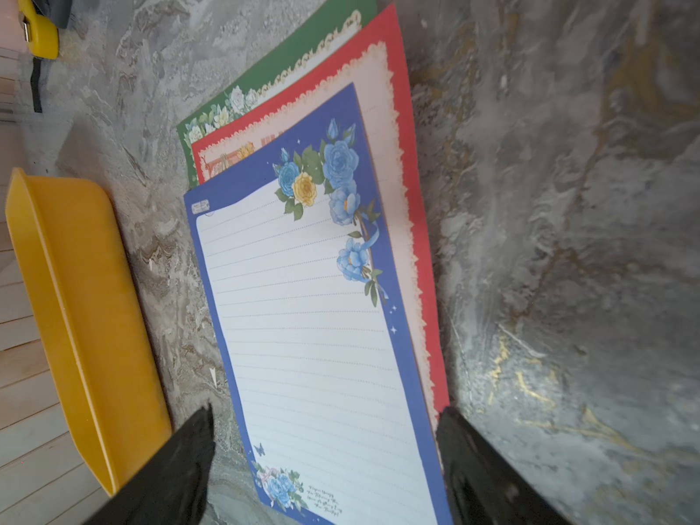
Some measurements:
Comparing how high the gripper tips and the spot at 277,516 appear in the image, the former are higher.
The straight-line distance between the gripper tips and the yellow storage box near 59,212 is 34.3 centimeters.
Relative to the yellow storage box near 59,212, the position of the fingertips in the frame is lower.
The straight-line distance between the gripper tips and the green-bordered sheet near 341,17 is 15.3 centimeters.
